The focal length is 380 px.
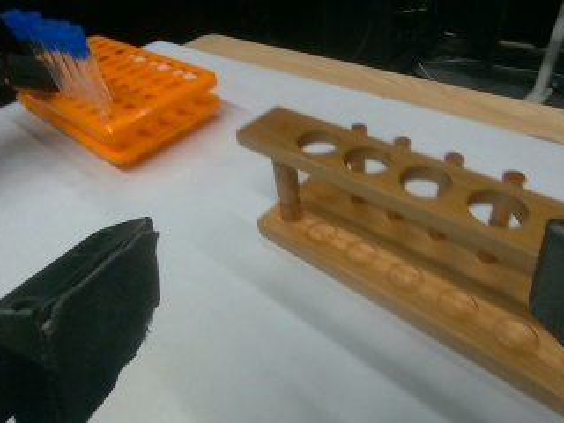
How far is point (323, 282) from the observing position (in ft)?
0.77

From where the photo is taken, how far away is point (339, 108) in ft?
1.27

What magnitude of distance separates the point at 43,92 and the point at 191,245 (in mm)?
246

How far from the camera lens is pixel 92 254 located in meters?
0.07

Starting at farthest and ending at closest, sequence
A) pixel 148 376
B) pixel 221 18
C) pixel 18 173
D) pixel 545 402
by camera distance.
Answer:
pixel 221 18
pixel 18 173
pixel 148 376
pixel 545 402

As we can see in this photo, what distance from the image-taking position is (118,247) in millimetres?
74

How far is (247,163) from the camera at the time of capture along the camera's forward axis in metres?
0.34

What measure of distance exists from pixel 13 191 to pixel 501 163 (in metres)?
0.42

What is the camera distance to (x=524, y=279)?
20.0 cm

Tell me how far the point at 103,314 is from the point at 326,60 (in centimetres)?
52.1

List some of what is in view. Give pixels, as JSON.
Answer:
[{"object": "wooden rack", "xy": [408, 219]}]

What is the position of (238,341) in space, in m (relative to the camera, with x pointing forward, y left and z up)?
(0.215, 0.024, -0.072)

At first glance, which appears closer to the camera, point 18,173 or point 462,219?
point 462,219

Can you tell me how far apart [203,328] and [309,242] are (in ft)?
0.27

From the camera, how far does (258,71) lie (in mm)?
479

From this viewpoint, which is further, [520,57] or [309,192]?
[520,57]

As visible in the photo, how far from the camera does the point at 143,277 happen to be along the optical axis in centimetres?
8.0

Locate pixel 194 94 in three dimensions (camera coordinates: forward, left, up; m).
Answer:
(0.360, 0.080, 0.109)
